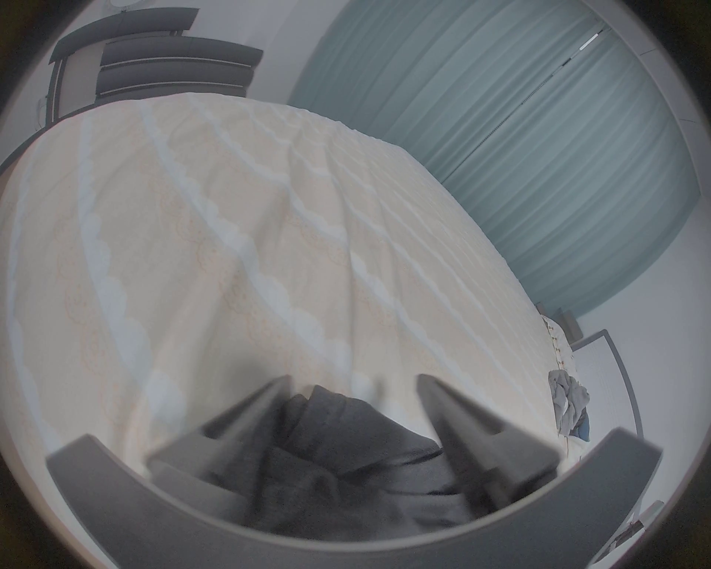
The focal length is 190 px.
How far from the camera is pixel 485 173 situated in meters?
1.002

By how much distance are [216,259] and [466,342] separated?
25.5 cm

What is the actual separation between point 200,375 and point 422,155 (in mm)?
1508

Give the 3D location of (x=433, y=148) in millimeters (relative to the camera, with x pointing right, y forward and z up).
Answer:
(531, 1070, 920)

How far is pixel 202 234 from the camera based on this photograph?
0.097 meters

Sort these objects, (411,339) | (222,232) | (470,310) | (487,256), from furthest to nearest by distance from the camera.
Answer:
(487,256) > (470,310) > (411,339) > (222,232)

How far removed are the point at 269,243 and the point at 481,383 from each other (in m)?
0.259

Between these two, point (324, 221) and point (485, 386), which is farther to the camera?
point (485, 386)

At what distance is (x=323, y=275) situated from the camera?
13.4cm

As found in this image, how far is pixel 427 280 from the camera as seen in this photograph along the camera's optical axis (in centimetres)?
22.2

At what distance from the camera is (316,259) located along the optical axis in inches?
5.45

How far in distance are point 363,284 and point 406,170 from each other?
0.584m

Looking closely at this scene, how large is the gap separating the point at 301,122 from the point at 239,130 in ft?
0.579

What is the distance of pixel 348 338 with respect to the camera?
118mm

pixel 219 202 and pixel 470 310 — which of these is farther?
pixel 470 310

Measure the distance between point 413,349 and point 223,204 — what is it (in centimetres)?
18.6

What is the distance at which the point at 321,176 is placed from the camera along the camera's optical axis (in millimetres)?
209

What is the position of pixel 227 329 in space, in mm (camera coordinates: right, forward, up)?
(-62, 82, -22)

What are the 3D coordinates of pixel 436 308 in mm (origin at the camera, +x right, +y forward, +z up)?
(91, 203, -26)

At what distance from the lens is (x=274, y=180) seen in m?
0.158

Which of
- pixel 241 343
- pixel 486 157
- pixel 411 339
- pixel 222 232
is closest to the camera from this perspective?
pixel 241 343

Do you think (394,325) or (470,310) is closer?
(394,325)

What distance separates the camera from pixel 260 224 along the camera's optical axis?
123mm
